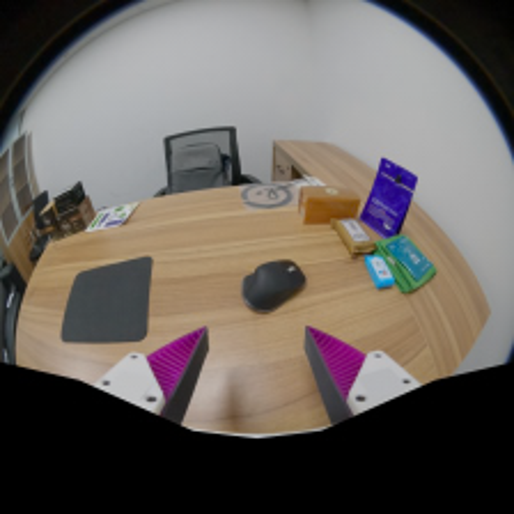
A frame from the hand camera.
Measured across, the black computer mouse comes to 6.8 centimetres.
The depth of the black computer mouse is 31.8 centimetres.
